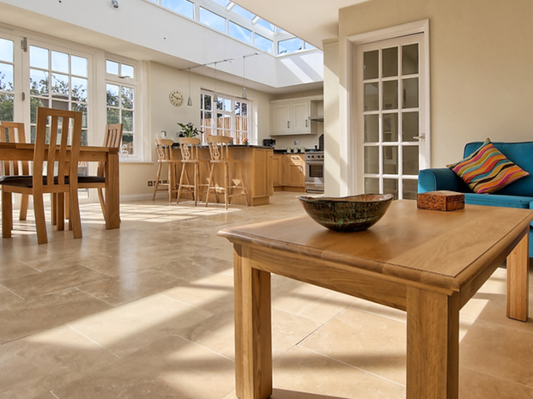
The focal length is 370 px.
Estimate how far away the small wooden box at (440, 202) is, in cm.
139.1
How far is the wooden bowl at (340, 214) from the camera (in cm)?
94.8
